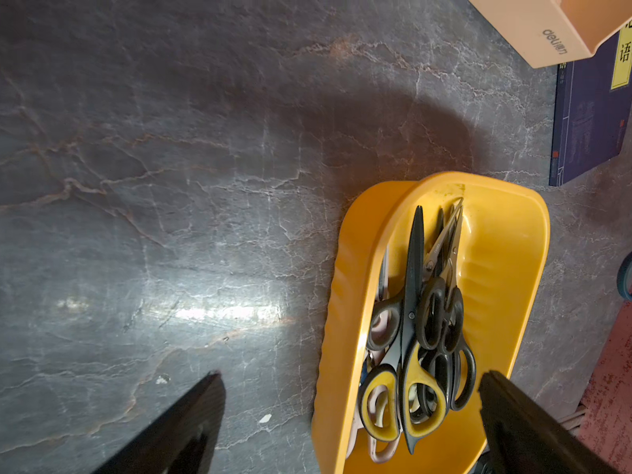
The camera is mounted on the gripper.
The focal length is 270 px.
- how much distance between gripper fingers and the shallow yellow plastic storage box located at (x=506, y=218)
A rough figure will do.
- 181 millimeters, roughly.
